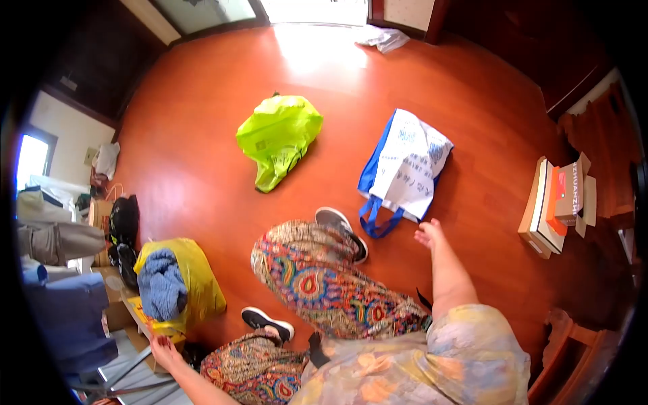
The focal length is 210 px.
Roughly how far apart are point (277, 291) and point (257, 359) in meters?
0.263

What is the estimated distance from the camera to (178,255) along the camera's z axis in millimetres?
549

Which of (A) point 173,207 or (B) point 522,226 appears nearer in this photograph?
(B) point 522,226

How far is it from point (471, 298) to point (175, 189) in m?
1.224

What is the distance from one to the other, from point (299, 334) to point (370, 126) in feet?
2.862

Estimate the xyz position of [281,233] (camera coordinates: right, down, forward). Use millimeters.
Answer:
(-94, 40, 356)

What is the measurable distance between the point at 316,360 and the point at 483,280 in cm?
75.1

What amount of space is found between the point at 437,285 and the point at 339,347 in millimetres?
223

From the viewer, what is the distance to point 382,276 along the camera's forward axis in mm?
677

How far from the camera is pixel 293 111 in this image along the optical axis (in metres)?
0.704

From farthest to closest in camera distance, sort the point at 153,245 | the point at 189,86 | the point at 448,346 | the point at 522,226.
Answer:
1. the point at 189,86
2. the point at 522,226
3. the point at 153,245
4. the point at 448,346

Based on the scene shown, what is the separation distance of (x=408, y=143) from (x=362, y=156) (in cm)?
19.3

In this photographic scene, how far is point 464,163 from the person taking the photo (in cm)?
72.5

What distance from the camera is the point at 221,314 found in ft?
2.464

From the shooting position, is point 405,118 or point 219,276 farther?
point 219,276

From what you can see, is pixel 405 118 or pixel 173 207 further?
pixel 173 207

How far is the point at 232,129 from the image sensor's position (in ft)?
2.600

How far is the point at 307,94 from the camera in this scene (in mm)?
859

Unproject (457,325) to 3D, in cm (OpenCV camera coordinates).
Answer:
(13.2, 12.4, 17.1)

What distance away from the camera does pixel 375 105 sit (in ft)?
2.605

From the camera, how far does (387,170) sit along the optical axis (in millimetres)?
680

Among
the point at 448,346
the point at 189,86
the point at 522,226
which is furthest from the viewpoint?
the point at 189,86

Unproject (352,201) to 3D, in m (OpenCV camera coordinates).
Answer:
(0.061, -0.031, 0.733)
